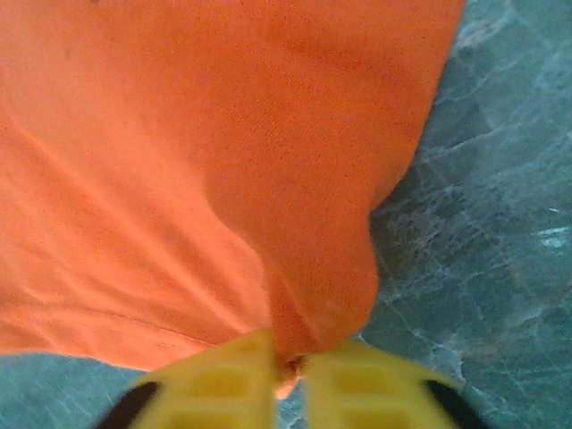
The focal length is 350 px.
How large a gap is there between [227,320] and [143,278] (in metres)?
0.031

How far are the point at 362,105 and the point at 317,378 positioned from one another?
0.056 metres

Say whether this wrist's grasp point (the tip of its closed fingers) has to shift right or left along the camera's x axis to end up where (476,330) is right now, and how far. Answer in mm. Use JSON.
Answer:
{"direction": "right", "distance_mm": 45}

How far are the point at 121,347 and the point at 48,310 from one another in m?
0.033

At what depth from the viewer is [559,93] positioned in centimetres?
6.6

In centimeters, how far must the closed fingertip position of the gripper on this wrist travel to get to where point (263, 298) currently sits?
1.4

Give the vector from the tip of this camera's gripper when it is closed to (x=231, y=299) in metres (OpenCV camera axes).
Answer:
(-0.017, -0.009, 0.010)

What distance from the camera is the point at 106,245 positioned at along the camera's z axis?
0.113 meters

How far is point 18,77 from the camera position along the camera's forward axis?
4.01 inches

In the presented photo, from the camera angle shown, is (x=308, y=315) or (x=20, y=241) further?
(x=20, y=241)

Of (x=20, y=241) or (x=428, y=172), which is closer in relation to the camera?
(x=428, y=172)

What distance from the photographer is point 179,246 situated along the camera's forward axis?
0.104 metres

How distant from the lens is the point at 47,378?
0.145 metres

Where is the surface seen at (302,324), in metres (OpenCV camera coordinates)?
(0.003, 0.028, 0.085)

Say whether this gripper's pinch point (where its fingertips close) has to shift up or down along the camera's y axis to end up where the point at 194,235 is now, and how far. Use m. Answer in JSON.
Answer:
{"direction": "up", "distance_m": 0.028}

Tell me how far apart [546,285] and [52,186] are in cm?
14.1

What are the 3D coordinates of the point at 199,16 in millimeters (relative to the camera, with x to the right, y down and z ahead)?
(-21, -45, 80)

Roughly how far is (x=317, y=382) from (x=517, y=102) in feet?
0.218

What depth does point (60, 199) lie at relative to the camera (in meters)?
0.113

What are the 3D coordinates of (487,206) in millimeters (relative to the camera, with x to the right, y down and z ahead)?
(43, -1, 76)

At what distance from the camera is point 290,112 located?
7.9 cm

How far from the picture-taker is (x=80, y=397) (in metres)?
0.141

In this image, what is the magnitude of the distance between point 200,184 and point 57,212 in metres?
0.059

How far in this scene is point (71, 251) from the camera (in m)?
0.118
